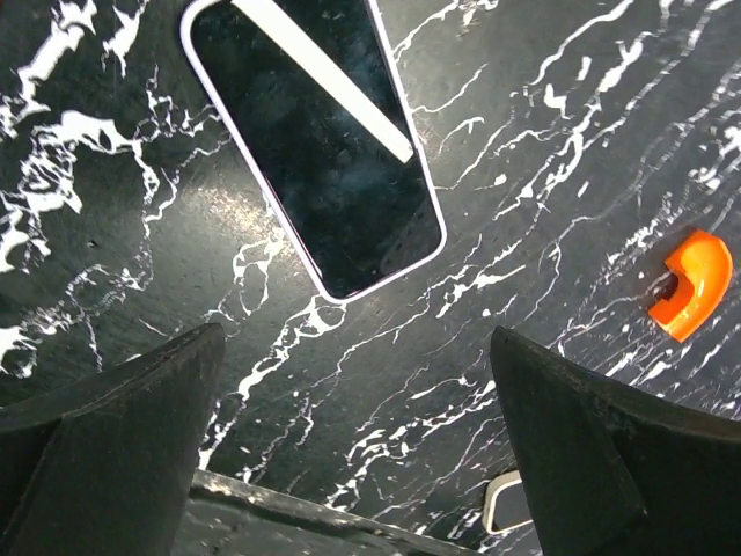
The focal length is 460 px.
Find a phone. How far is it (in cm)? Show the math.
Position in the image: (299, 78)
Edge pixels: (247, 163), (401, 87)
Size in the image = √((401 − 247)² + (163 − 87)²) = 172 px
Actual size ≈ 7.5 cm
Depth = focal length × actual size / size in the image = 460 × 7.5 / 172 = 20.1 cm
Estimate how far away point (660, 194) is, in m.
0.290
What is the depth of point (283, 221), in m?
0.213
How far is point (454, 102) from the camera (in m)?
0.220
